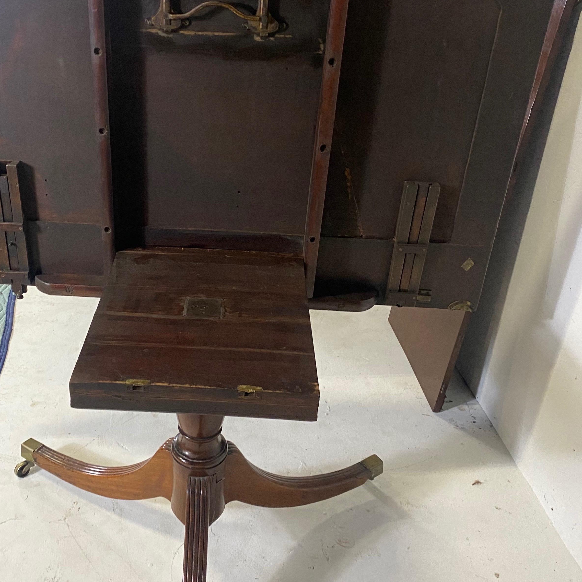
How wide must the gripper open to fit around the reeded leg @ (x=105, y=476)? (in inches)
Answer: To grasp the reeded leg @ (x=105, y=476), the gripper must open about 2.3 in.
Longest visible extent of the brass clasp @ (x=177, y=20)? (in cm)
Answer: The maximum extent of the brass clasp @ (x=177, y=20) is roughly 19.0 cm.
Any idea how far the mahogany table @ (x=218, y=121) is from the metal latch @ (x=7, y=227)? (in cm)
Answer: distance from the mahogany table @ (x=218, y=121) to the metal latch @ (x=7, y=227) is roughly 38.0 cm
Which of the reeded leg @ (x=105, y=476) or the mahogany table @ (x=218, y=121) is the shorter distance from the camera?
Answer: The nearer to the camera, of the reeded leg @ (x=105, y=476) and the mahogany table @ (x=218, y=121), is the mahogany table.
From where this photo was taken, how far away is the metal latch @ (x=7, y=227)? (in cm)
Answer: Along the camera's viewing axis, the metal latch @ (x=7, y=227) is 137.9 cm out.
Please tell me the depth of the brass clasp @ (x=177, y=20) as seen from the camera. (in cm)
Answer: Measured from the camera, the brass clasp @ (x=177, y=20) is 124.4 cm away.
